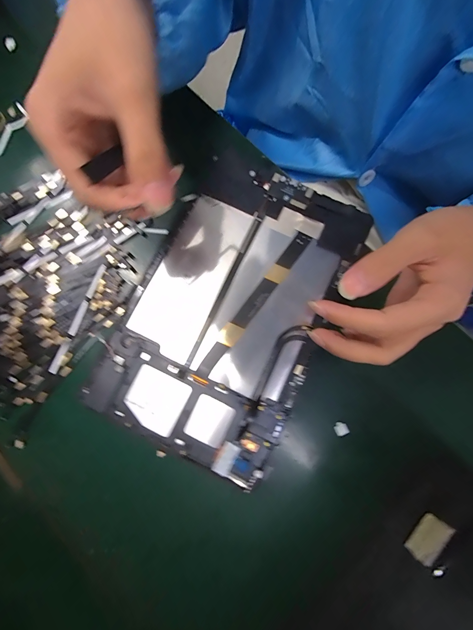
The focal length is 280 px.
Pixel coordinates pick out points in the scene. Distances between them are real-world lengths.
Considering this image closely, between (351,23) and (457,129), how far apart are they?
0.122 meters

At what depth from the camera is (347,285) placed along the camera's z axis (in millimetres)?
171

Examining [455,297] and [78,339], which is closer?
[455,297]

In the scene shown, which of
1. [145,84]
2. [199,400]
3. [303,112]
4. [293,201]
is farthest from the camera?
[303,112]

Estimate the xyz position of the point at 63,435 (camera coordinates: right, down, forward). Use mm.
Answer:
(-147, 103, 241)

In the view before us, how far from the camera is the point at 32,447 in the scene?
24.0 centimetres

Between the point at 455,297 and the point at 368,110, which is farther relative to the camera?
the point at 368,110

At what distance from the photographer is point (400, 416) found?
284mm

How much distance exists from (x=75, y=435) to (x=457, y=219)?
0.328 metres

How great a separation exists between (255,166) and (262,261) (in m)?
0.085

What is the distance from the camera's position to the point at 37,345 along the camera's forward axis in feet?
0.816

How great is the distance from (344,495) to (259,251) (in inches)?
8.45

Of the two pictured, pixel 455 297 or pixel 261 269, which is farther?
pixel 261 269

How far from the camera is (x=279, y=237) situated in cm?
23.9

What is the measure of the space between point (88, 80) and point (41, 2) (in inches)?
18.23

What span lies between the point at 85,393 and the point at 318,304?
0.185 meters

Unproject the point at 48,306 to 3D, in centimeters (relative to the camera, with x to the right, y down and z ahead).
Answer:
(-16.8, -0.7, 25.4)

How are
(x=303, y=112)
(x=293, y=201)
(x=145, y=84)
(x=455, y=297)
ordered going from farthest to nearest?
(x=303, y=112)
(x=293, y=201)
(x=455, y=297)
(x=145, y=84)

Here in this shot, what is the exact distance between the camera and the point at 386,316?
0.161 meters

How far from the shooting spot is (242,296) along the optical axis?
231mm

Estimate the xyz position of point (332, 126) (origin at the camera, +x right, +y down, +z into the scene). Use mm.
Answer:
(104, -203, 305)

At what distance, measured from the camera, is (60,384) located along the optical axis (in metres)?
0.245

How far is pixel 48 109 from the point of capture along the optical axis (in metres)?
0.133
